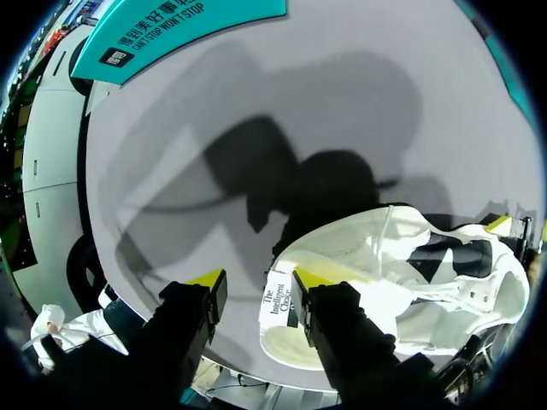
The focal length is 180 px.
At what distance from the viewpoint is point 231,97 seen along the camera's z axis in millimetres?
165

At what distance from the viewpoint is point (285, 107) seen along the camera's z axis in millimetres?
151

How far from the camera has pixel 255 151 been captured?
0.552ft

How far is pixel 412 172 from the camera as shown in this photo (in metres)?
0.124

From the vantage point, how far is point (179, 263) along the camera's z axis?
235 millimetres

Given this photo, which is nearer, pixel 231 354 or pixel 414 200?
pixel 414 200

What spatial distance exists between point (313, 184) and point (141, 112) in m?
0.287

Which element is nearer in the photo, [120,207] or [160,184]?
[160,184]

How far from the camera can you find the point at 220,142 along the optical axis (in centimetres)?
17.8

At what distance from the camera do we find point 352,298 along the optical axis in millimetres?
74

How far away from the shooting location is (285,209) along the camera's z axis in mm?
169

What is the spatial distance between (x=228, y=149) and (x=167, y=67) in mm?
191

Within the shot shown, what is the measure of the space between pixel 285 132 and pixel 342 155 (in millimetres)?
55

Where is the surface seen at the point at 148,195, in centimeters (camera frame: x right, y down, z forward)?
(-18.1, -1.4, 23.3)

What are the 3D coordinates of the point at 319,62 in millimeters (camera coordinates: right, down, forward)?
(51, -138, 131)

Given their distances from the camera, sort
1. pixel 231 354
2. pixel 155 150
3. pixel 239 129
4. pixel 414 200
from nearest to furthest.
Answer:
1. pixel 414 200
2. pixel 239 129
3. pixel 155 150
4. pixel 231 354

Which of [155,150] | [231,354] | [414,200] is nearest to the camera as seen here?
[414,200]

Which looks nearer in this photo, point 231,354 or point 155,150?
point 155,150

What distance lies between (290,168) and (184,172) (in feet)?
0.419

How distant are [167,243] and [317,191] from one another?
0.220 metres

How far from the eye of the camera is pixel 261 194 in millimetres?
174

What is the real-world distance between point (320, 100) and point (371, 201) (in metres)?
0.101

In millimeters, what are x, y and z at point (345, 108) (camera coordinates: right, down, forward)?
(70, -86, 134)
